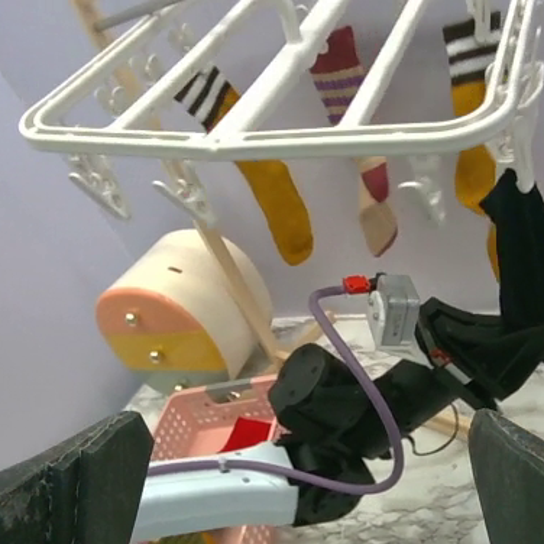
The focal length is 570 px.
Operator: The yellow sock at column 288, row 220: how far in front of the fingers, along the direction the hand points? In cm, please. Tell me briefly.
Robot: Roughly 24.0 centimetres.
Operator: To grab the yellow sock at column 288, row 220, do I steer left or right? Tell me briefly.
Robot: Easy: left.
